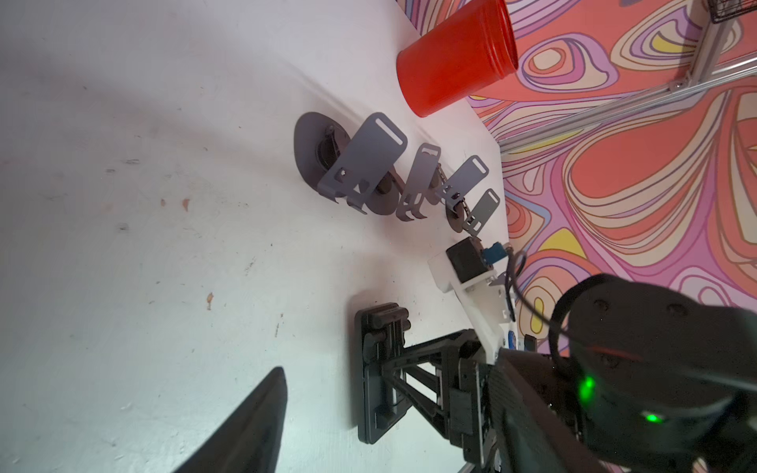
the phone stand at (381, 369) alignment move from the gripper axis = 0.1 centimetres right; 14.1 centimetres down
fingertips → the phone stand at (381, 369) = 18.0 centimetres
